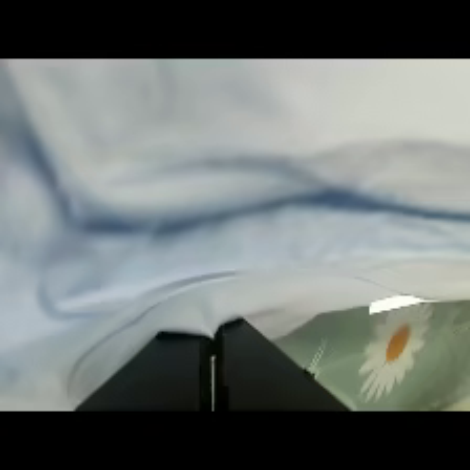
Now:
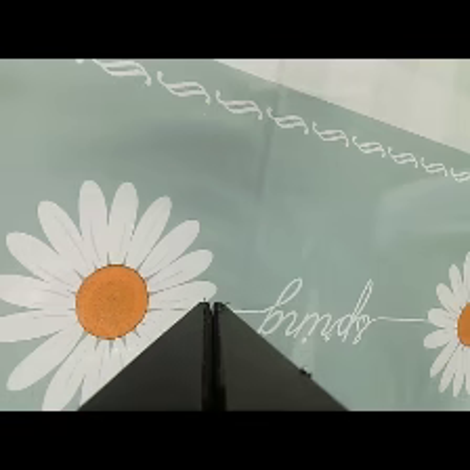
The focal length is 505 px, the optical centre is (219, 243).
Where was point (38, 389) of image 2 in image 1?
out of view
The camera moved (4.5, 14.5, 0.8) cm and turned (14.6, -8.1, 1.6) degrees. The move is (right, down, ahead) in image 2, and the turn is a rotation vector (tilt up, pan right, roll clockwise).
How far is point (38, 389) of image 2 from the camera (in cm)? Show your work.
Match in image 1: out of view, so can't triangulate
Estimated depth: about 23.8 cm
